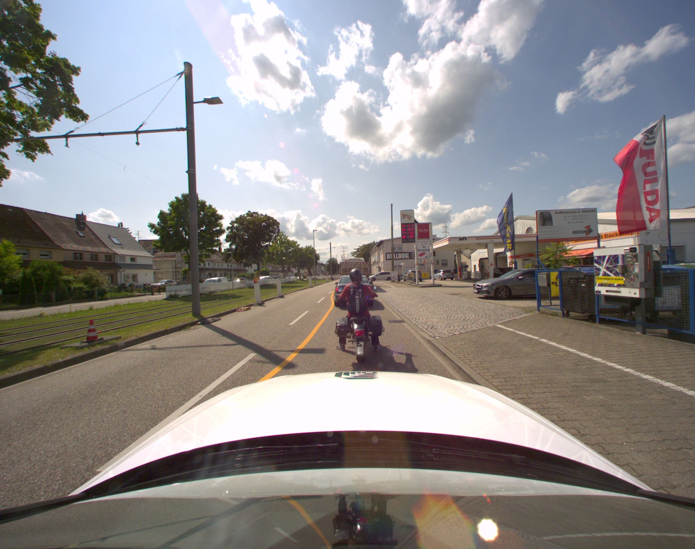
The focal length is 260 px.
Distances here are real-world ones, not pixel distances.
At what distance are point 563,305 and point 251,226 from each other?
39.1 meters

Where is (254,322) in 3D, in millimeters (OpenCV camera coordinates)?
(-3342, 1677, 8834)

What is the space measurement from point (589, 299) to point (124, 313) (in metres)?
18.8

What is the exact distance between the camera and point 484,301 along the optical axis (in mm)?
11442

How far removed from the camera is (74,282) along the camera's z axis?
77.1 ft

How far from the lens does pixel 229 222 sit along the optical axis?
40.9 meters

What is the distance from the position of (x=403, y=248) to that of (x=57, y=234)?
160ft

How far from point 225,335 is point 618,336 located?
28.4 ft

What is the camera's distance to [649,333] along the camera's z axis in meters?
5.37

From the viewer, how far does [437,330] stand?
6544 millimetres

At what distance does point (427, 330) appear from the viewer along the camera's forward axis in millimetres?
6605

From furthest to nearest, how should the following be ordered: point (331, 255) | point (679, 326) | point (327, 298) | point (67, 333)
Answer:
point (331, 255) → point (327, 298) → point (67, 333) → point (679, 326)

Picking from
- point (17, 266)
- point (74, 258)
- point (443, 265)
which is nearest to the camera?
point (17, 266)

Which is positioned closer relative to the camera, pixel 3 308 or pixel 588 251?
pixel 3 308

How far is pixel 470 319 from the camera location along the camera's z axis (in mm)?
7667

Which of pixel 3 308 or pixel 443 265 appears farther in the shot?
pixel 443 265

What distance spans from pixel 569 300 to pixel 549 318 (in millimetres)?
748

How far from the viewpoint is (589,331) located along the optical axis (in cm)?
548

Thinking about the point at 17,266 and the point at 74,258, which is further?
the point at 74,258

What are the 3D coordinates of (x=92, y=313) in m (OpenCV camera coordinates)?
(-13.37, 2.06, 13.36)

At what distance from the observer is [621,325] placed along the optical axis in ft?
20.7

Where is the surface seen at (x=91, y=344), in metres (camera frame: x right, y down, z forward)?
(-6.04, 1.64, 6.03)

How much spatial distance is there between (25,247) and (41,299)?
9.03 metres
